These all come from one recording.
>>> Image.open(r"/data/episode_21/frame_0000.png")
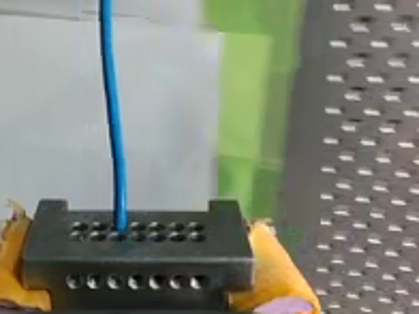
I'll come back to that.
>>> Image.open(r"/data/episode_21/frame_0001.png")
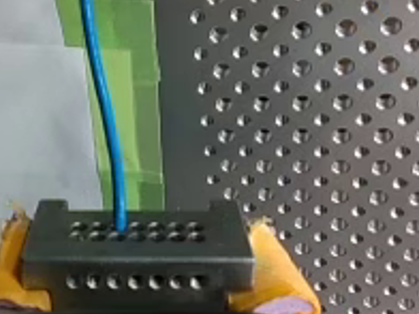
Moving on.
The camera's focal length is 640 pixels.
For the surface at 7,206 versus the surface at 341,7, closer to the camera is the surface at 341,7.
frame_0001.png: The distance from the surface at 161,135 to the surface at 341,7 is 11.9 cm.
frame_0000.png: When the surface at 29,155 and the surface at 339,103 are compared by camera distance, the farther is the surface at 29,155.
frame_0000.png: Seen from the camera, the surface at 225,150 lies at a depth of 40.4 cm.
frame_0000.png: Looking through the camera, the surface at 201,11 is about 35.8 cm away.
